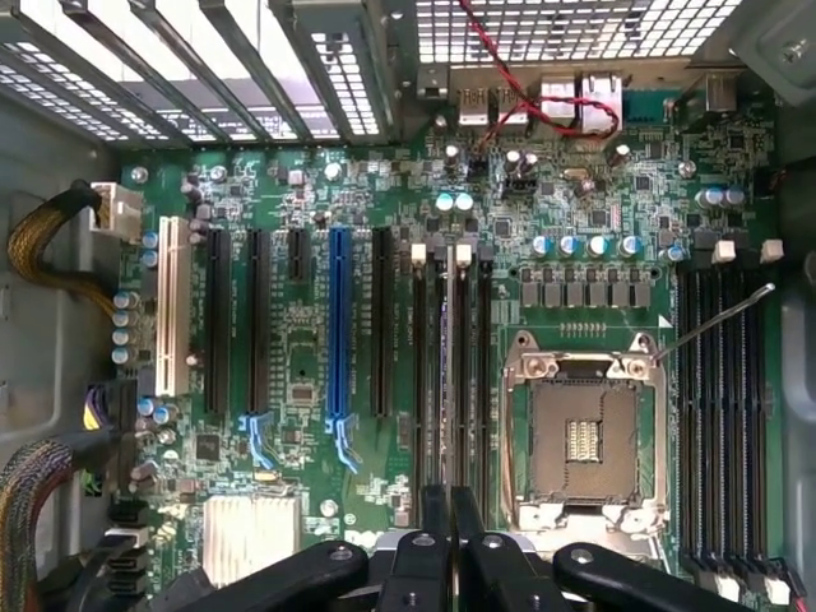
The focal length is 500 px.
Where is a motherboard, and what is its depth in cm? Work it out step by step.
Position in the image: (355, 328)
Endpoints: (116, 349), (778, 349)
Size in pixels = 778 - 116 = 662 px
Physical size ≈ 31.6 cm
Depth = focal length * physical size / size in pixels = 500 * 31.6 / 662 = 23.9 cm
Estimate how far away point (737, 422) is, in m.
0.230
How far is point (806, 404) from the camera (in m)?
0.220
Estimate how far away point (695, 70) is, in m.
0.212
